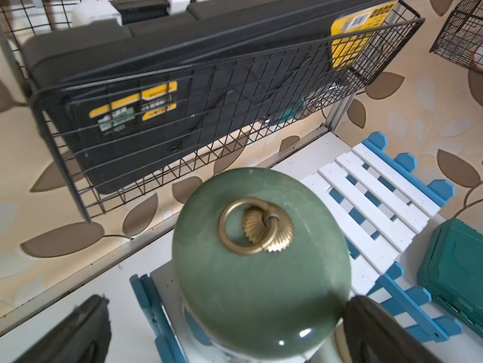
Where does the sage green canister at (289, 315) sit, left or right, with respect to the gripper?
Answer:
Right.
